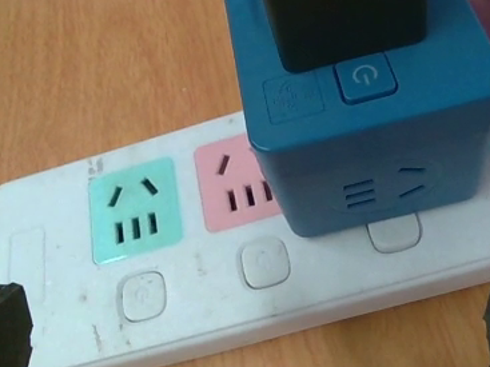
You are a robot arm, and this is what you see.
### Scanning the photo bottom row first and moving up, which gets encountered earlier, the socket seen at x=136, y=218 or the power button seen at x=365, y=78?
The socket.

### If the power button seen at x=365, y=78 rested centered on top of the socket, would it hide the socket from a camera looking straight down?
No.

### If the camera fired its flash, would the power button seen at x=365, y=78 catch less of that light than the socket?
No.

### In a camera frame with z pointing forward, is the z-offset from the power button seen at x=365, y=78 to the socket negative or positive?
Positive.

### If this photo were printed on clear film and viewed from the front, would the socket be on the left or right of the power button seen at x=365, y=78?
Left.

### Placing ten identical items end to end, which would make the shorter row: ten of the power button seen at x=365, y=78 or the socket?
The power button.

